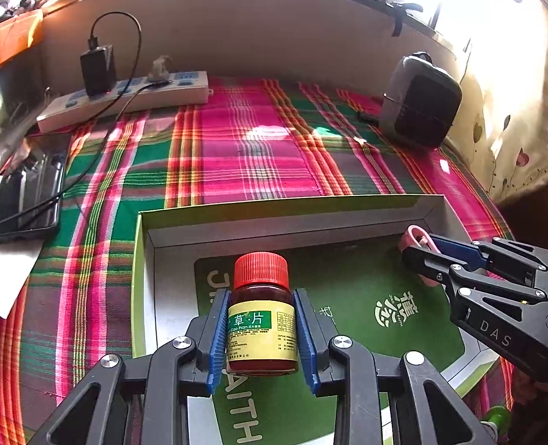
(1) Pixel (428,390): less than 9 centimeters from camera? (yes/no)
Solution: Yes.
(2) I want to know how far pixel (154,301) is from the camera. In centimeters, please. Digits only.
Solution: 12.0
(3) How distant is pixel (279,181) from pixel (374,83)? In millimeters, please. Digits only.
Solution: 406
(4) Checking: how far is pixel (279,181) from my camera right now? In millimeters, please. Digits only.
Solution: 204
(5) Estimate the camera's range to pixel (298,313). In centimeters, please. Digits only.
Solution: 9.5
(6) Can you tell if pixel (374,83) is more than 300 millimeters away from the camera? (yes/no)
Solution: Yes.
